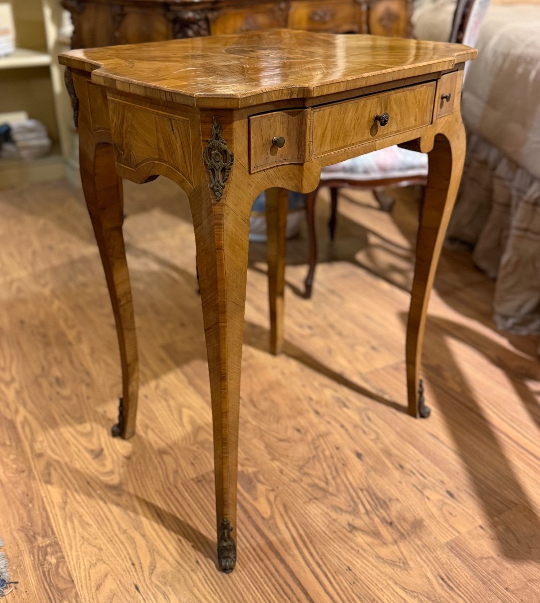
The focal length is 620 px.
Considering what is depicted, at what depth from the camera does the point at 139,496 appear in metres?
1.21

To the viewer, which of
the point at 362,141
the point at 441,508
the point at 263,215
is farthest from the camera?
the point at 263,215

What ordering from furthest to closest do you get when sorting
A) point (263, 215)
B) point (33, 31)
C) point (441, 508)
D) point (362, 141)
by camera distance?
point (33, 31), point (263, 215), point (441, 508), point (362, 141)

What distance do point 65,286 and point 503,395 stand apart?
4.50 ft

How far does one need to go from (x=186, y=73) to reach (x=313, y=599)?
841 mm

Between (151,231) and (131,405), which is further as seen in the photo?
(151,231)

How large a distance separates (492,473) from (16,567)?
92 cm

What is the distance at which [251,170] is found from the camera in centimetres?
83

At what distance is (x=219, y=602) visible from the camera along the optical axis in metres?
1.00

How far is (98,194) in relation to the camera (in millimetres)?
1116

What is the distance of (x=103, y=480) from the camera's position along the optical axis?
4.09ft

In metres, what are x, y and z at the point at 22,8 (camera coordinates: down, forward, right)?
(-1.39, 2.94, -1.18)

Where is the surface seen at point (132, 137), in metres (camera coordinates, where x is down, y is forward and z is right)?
(-0.24, 0.91, -0.20)

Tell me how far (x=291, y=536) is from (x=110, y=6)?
1.42m

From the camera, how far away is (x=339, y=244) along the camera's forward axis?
230 centimetres

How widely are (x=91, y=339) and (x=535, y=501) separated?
1.18 metres

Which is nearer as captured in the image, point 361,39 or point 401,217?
point 361,39

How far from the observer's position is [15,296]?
1.95m

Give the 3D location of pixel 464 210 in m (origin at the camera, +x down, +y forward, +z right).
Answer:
(-0.32, 2.20, 0.69)

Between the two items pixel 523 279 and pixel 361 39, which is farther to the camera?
pixel 523 279

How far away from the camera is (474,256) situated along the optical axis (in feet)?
6.88

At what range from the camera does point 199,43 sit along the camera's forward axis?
46.4 inches

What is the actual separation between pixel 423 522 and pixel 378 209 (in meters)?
1.66
